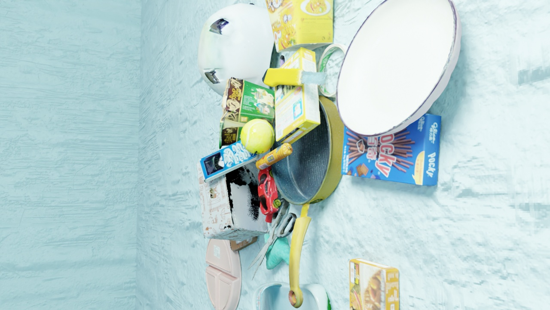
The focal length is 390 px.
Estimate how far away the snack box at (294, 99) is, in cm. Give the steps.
Edges: (297, 49), (297, 139)
Actual size ≈ 14.9 cm
Size in pixels = 139 - 49 = 90 px
Distance from the camera = focal length · actual size / size in pixels = 390 · 14.9 / 90 = 64.6 cm
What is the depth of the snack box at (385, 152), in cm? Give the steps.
Edges: (343, 149), (439, 149)
Actual size ≈ 12.9 cm
Size in pixels = 439 - 343 = 96 px
Distance from the camera = focal length · actual size / size in pixels = 390 · 12.9 / 96 = 52.4 cm
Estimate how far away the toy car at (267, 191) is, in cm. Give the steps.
Edges: (260, 169), (272, 214)
Actual size ≈ 9.2 cm
Size in pixels = √((272 - 260)² + (214 - 169)²) = 47 px
Distance from the camera = focal length · actual size / size in pixels = 390 · 9.2 / 47 = 76.3 cm
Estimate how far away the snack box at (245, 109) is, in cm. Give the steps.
Edges: (232, 77), (232, 143)
Actual size ≈ 13.4 cm
Size in pixels = 143 - 77 = 66 px
Distance from the camera = focal length · actual size / size in pixels = 390 · 13.4 / 66 = 79.2 cm
